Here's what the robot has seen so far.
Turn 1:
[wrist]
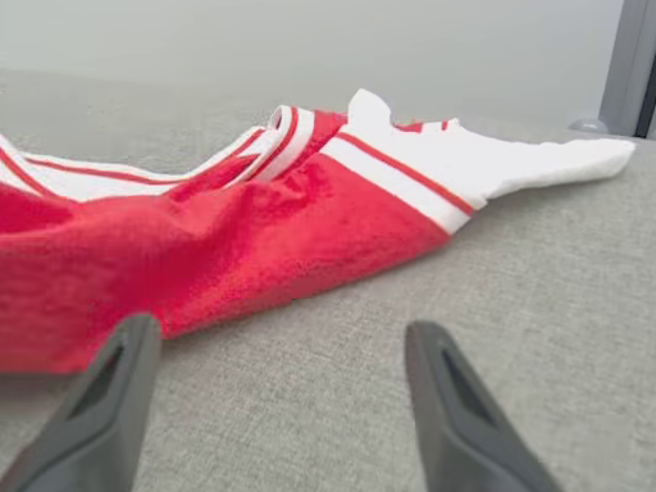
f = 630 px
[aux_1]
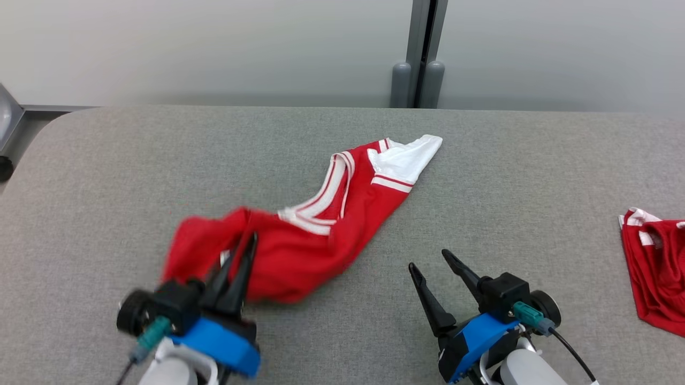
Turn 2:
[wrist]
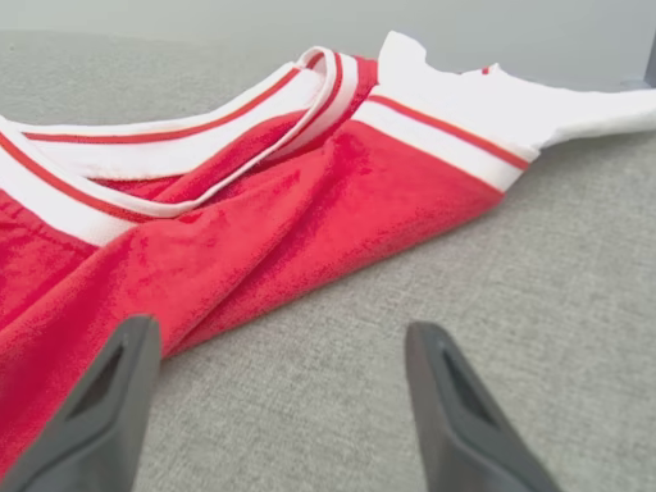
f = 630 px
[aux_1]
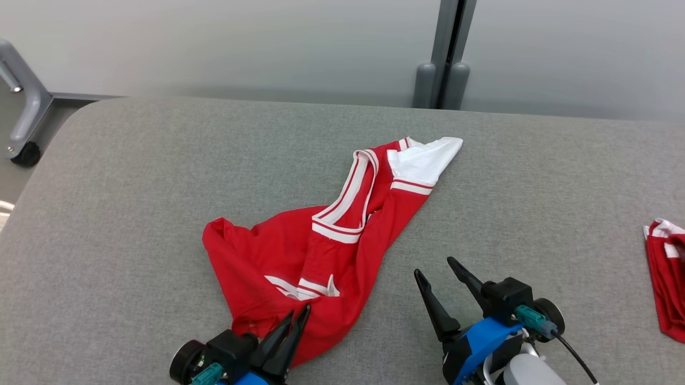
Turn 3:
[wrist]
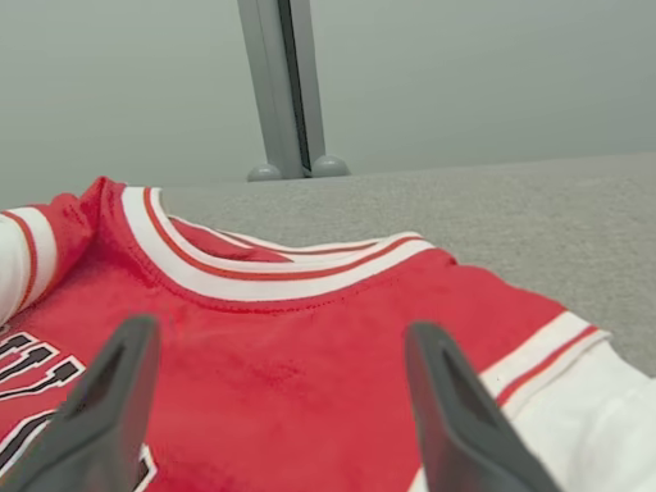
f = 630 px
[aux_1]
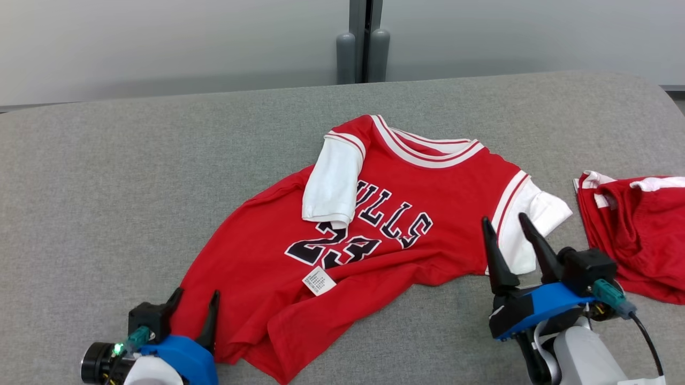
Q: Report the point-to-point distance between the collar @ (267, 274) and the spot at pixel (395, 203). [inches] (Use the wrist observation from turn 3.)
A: 4.1
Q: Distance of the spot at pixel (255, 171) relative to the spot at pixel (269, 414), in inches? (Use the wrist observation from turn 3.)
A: 19.6
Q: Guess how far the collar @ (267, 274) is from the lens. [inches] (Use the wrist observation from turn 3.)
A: 10.2
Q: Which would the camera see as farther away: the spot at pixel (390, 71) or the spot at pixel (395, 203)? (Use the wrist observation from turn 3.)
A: spot at pixel (390, 71)
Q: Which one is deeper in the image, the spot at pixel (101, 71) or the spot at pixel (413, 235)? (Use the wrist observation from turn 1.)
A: spot at pixel (101, 71)
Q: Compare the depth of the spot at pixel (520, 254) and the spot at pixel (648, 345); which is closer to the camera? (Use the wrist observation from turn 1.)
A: spot at pixel (648, 345)
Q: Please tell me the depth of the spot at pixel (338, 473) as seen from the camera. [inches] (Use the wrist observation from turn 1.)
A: 6.5
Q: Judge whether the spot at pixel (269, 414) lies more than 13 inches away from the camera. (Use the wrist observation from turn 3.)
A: No
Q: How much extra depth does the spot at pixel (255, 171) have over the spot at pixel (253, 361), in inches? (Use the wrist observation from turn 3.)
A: 18.0
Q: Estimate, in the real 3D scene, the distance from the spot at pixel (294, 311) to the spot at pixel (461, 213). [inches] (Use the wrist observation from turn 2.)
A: 2.6
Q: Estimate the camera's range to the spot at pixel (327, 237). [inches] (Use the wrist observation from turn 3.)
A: 12.0
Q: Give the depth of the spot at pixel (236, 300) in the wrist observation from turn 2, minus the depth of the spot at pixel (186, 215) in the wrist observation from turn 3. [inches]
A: -6.5
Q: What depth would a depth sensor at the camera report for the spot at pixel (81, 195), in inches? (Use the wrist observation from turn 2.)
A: 7.8
